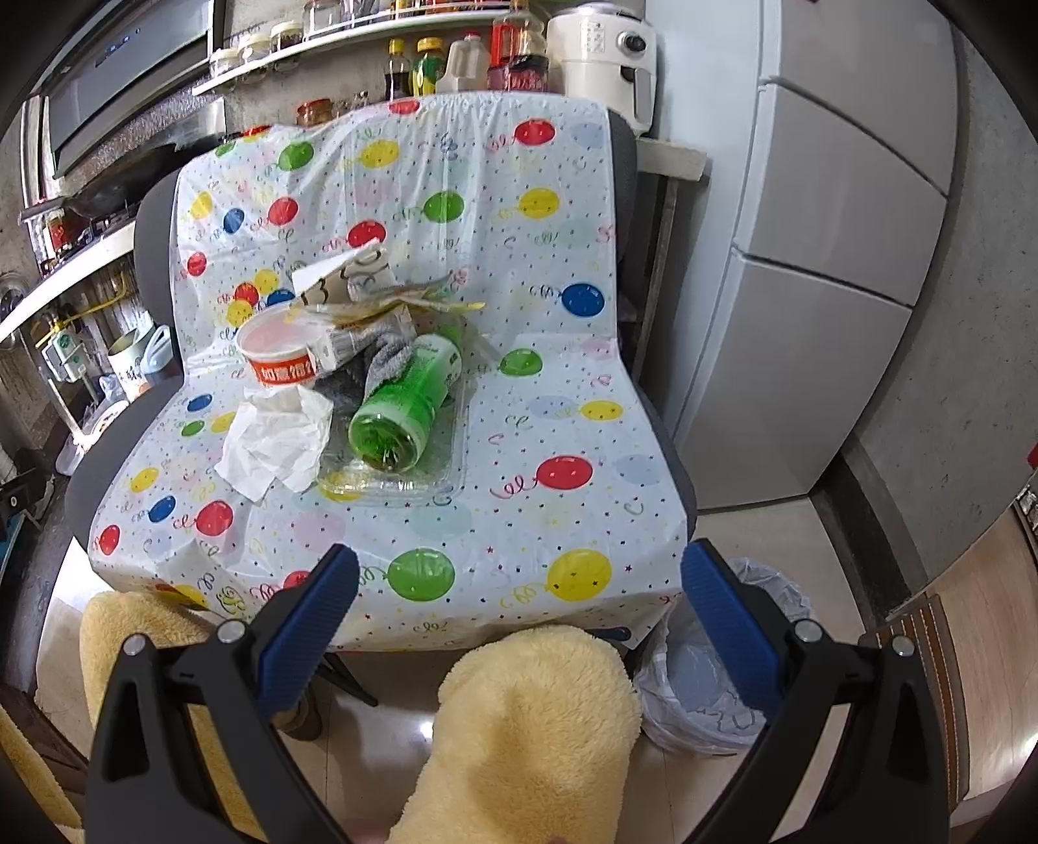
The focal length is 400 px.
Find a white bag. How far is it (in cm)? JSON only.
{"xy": [706, 676], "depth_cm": 44.5}
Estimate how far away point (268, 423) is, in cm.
34.0
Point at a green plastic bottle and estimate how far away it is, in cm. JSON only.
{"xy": [406, 408], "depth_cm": 32.3}
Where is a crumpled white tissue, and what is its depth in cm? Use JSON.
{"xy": [276, 442], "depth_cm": 33.8}
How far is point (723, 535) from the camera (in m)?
0.83
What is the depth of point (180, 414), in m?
0.43
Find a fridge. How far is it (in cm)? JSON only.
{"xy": [837, 247], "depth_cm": 41.2}
